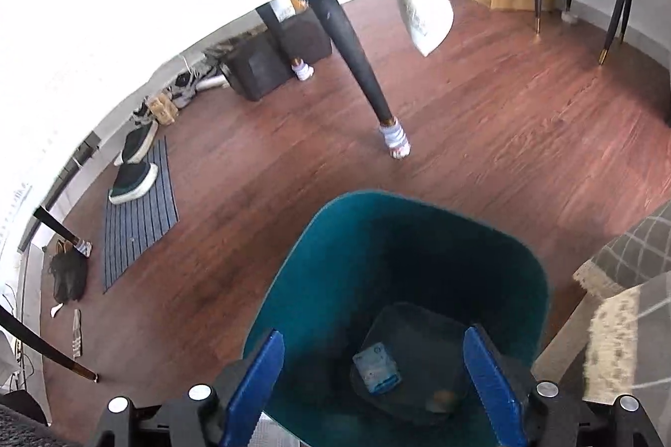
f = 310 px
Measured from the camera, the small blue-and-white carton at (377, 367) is 457 mm away.
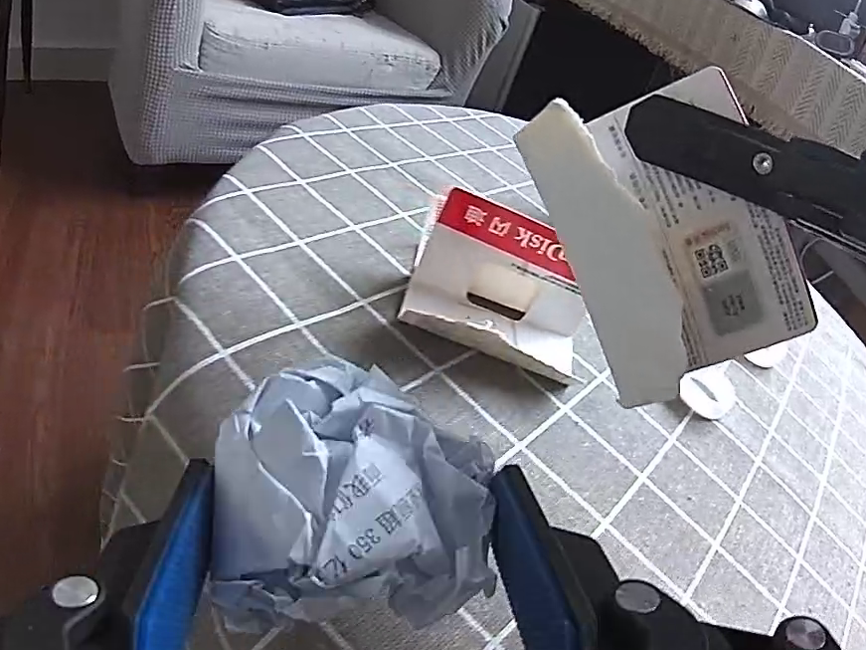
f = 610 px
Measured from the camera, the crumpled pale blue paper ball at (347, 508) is 97 mm away.
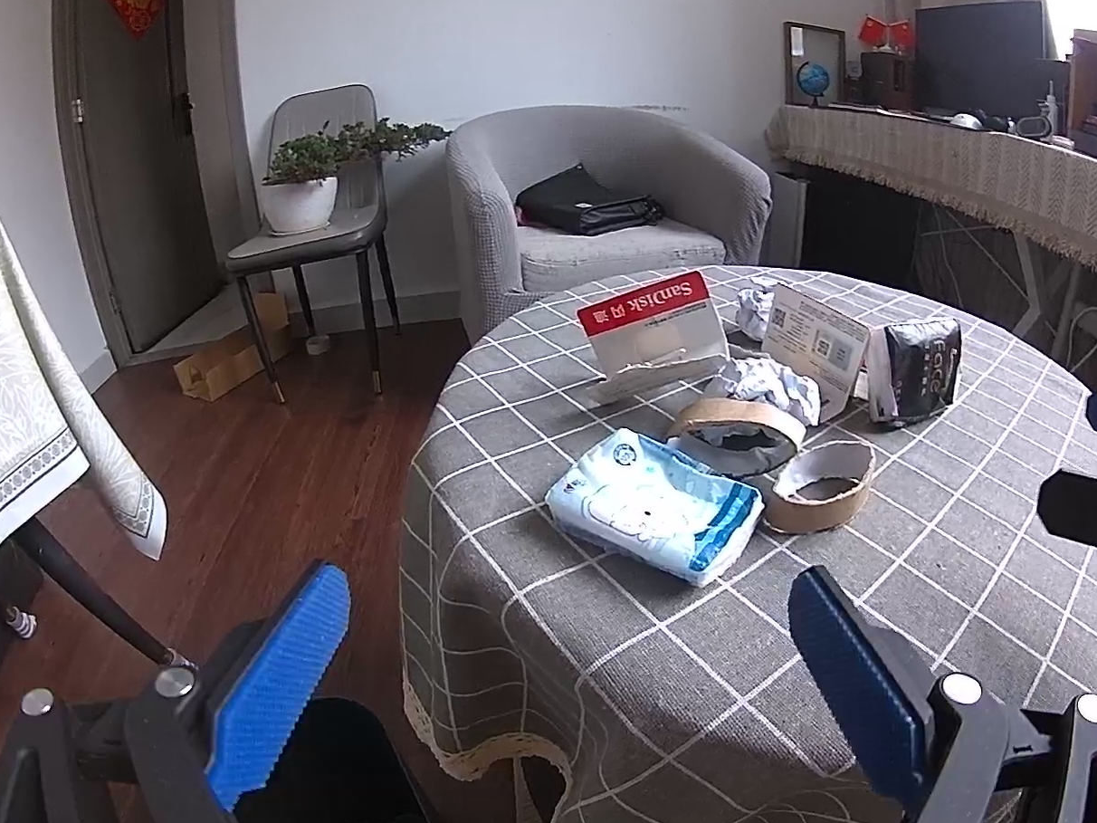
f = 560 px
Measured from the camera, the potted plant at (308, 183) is 1217 mm away.
